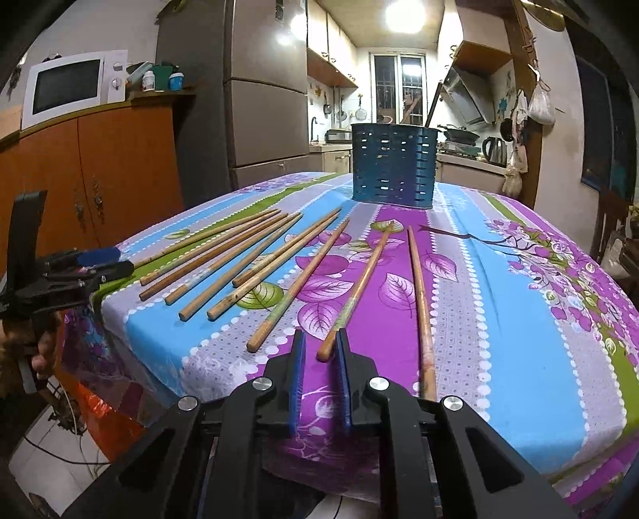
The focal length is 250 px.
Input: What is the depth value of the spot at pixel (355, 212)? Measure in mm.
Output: 352
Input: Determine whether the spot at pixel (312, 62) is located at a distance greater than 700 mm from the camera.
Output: Yes
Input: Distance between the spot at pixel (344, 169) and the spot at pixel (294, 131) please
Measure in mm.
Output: 1099
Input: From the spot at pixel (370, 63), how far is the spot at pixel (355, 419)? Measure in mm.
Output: 3826
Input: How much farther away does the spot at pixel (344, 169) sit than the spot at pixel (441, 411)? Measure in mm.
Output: 1981
